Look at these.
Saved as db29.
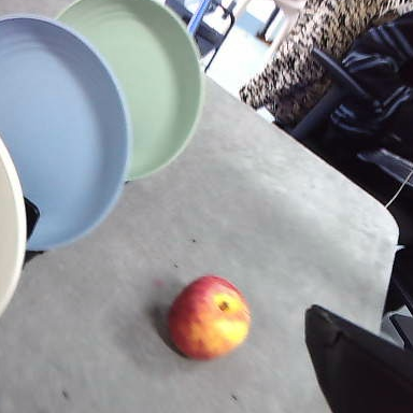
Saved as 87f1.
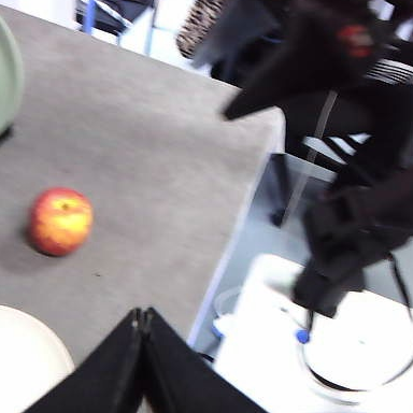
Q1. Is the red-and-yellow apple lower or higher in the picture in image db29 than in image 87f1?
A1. lower

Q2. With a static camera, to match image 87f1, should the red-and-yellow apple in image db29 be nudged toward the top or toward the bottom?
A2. toward the top

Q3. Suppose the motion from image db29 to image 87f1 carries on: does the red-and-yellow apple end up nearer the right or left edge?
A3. left

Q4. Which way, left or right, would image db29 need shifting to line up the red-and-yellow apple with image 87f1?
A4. left

